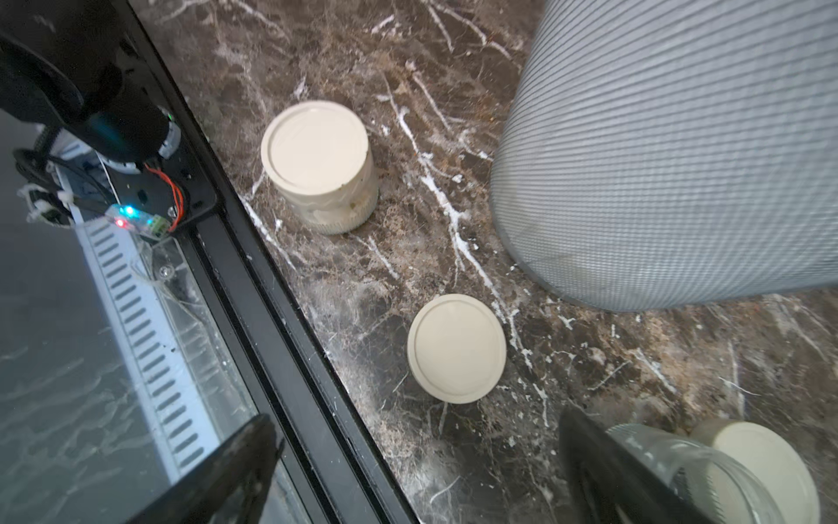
[INFO] depth at the lidded jar @ <317, 154>: 21.6 centimetres.
[INFO] width of the lidded jar @ <317, 154> in scene: 7.4 centimetres.
[INFO] width of the loose beige lid in scene: 8.0 centimetres.
[INFO] 3D dist the empty jar @ <671, 462> to the lidded jar @ <317, 154>: 30.0 centimetres.
[INFO] depth at the loose beige lid: 23.4 centimetres.
